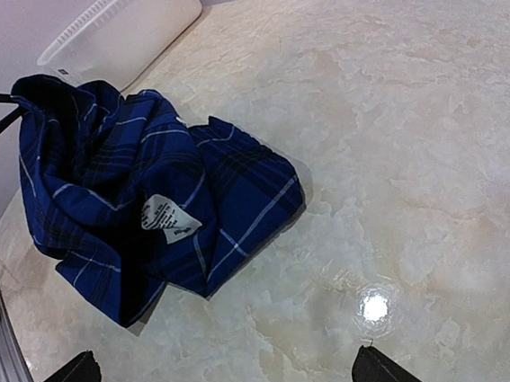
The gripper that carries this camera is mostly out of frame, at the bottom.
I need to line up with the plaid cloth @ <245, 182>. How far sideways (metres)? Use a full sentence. I need to move sideways to line up with the plaid cloth @ <245, 182>, and the move is 0.016 metres to the right.
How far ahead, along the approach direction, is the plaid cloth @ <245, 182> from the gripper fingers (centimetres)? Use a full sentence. Depth-wise, along the approach, the plaid cloth @ <245, 182> lies in front of the fingers by 16.4 centimetres.
